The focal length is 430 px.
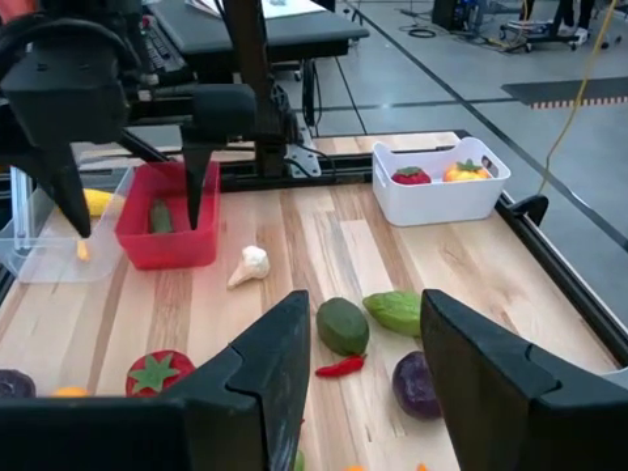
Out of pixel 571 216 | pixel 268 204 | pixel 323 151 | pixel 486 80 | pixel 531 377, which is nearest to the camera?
pixel 531 377

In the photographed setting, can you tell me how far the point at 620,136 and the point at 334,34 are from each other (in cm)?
290.6

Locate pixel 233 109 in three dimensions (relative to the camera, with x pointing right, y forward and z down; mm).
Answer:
(-52, 280, -82)

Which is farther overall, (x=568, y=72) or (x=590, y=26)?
(x=590, y=26)

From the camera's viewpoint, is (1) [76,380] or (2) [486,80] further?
(2) [486,80]

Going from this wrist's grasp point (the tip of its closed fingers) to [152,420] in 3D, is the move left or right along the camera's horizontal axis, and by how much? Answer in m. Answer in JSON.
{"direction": "left", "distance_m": 0.028}

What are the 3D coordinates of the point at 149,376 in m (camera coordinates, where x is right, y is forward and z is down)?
(-0.150, 0.392, 0.129)

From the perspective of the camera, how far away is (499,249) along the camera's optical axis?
633 mm

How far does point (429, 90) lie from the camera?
11.893 feet

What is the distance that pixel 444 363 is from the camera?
88 millimetres

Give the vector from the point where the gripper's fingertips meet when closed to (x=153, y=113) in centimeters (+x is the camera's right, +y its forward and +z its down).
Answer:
(-12.2, 18.1, -10.1)

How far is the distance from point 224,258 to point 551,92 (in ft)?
13.08

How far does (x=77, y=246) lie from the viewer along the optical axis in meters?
0.52

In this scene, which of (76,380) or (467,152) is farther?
(467,152)

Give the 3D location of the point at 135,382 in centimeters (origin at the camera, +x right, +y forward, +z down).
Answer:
(-16.4, 39.4, 13.5)

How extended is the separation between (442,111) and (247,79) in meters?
2.99

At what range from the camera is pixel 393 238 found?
0.65m

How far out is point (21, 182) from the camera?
62.1cm

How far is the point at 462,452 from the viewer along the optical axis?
0.08 m

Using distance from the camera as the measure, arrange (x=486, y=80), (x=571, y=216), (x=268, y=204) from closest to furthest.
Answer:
(x=268, y=204) < (x=571, y=216) < (x=486, y=80)

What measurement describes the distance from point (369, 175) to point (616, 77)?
4.49 m

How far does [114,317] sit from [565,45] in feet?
19.21

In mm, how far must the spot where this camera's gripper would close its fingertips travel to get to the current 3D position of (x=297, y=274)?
480

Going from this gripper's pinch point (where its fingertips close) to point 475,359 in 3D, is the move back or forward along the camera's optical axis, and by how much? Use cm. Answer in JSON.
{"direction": "back", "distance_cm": 3.5}

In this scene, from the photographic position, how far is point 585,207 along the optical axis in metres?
2.27

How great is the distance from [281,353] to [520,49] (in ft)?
18.40

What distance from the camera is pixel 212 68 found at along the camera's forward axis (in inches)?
37.10
